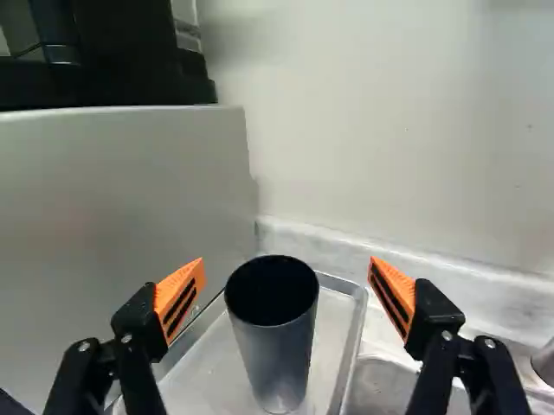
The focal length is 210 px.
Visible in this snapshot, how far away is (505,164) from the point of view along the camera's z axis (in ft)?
0.887

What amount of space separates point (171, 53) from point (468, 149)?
15.96 inches

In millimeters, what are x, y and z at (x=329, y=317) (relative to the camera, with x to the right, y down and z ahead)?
(75, 172, 345)

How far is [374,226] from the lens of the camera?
0.387m

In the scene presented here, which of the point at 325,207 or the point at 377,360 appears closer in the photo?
the point at 377,360

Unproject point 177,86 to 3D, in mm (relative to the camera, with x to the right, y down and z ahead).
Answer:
(-136, -162, 260)

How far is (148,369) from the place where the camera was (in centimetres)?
8.8

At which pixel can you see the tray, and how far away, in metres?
(206, 373), 0.277 metres

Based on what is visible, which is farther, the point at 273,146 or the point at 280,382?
the point at 273,146

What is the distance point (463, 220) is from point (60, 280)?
0.488 m

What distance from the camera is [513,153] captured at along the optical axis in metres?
0.262

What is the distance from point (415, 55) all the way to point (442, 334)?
32.8 centimetres

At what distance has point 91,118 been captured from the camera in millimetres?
163

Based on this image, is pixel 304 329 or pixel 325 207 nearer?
pixel 304 329

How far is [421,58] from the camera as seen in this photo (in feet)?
0.871

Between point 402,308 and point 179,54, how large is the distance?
35.8 cm

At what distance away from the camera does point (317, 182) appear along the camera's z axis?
15.81 inches

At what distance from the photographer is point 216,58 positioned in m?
0.387
